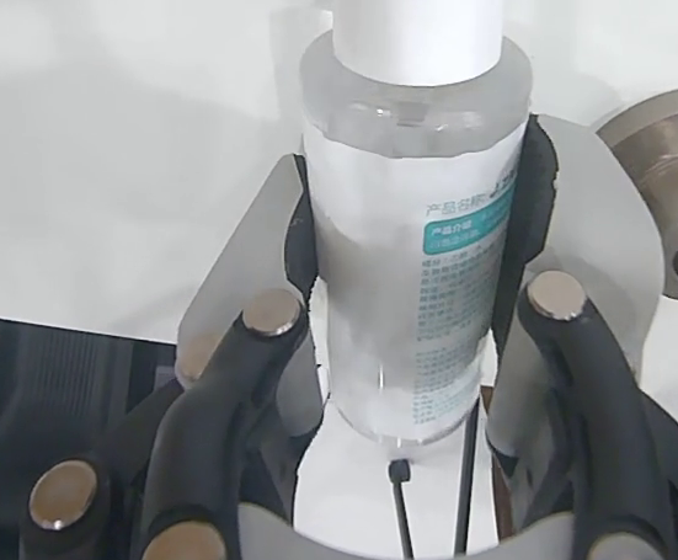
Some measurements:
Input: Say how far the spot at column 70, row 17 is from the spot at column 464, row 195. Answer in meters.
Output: Roughly 0.081 m in a straight line.
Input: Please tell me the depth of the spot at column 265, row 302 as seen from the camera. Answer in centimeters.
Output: Roughly 9.3 cm.
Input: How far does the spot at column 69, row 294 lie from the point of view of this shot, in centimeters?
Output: I'd estimate 17.1 cm.
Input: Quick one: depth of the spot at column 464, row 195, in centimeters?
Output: 9.6 cm.
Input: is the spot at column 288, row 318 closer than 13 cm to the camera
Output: yes
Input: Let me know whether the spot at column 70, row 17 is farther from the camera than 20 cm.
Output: no
